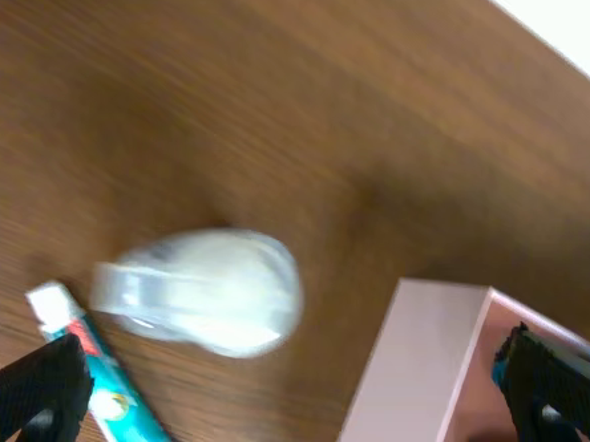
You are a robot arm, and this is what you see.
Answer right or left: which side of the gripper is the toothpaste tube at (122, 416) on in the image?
left
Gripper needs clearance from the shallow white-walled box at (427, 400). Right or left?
left
